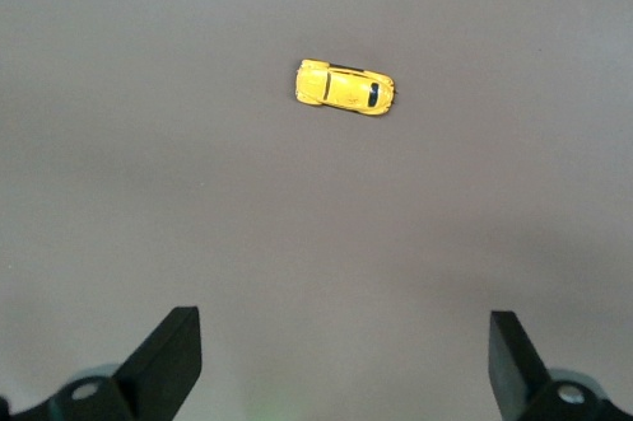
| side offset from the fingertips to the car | Left by 0.025 m. |
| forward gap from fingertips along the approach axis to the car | 0.371 m. |
